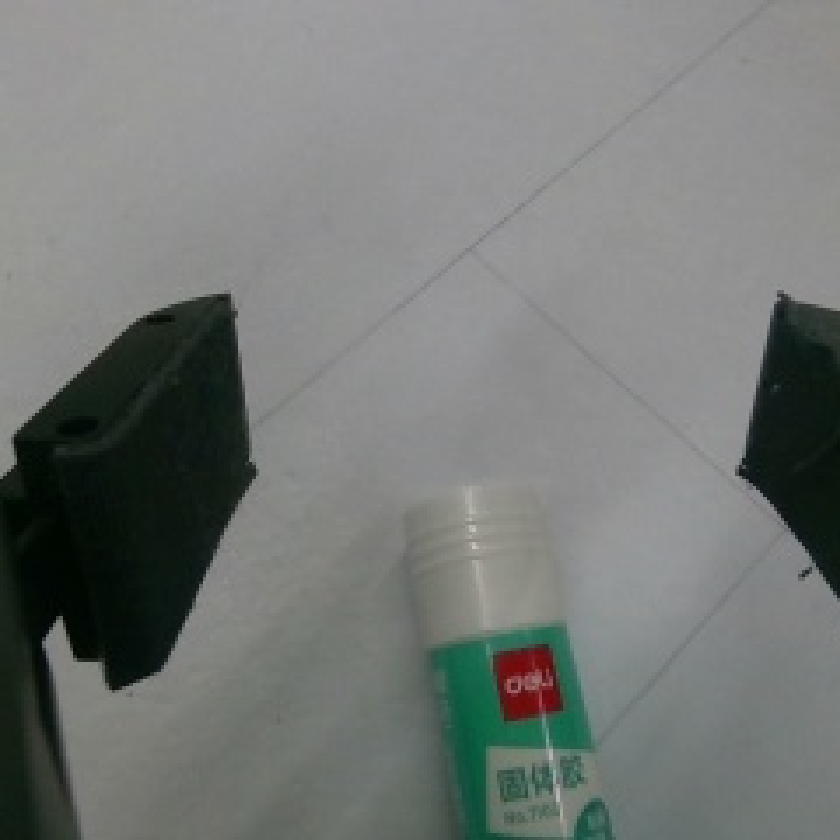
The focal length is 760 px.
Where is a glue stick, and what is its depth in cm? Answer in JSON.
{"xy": [481, 565], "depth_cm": 12.5}
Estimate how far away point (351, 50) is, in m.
0.197
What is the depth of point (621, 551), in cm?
15.1
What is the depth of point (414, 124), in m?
0.188
